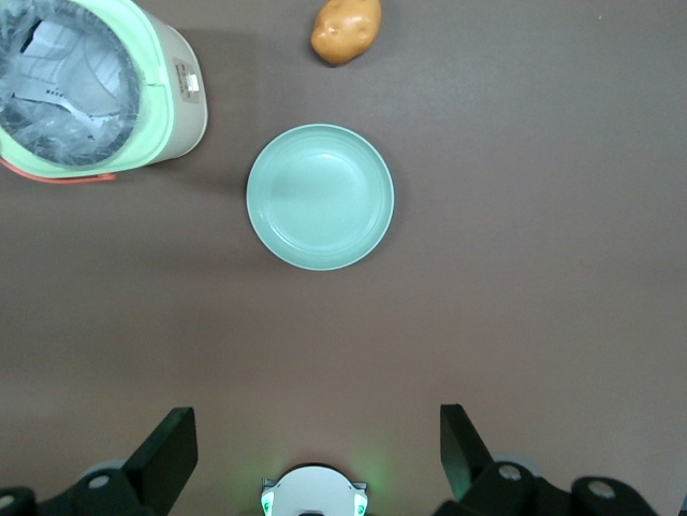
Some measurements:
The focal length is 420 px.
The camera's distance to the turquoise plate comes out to fifty-seven centimetres.
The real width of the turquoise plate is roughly twenty centimetres.
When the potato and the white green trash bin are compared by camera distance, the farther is the potato.
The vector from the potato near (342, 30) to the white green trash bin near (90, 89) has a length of twenty-seven centimetres.
